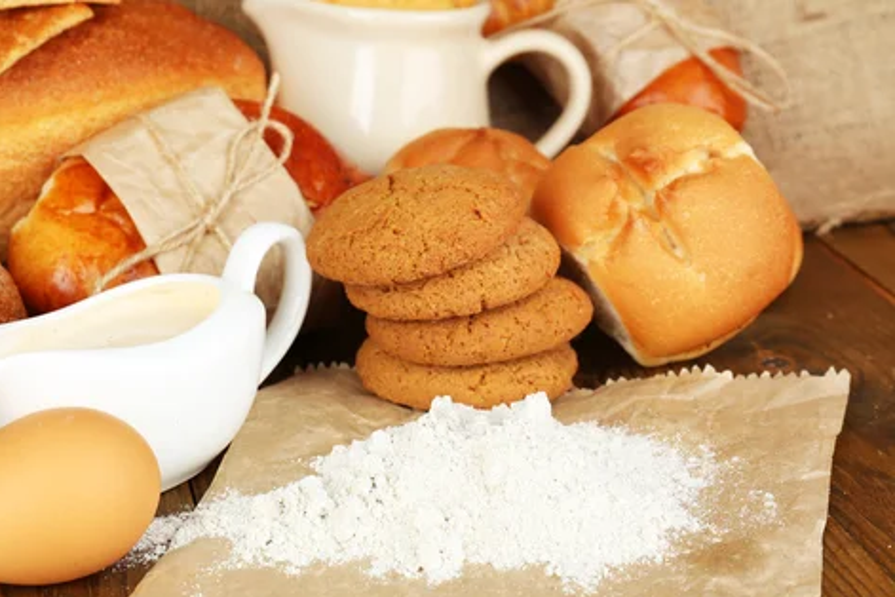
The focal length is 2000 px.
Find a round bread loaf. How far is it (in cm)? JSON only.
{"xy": [671, 231], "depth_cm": 62.8}
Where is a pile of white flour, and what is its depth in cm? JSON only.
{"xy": [464, 502], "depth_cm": 53.8}
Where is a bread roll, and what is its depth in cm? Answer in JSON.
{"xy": [107, 227], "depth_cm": 64.4}
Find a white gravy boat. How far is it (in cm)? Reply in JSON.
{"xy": [141, 356], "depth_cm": 54.7}
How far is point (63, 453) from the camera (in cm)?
50.3
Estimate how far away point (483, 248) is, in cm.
58.9
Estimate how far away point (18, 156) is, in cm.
66.9
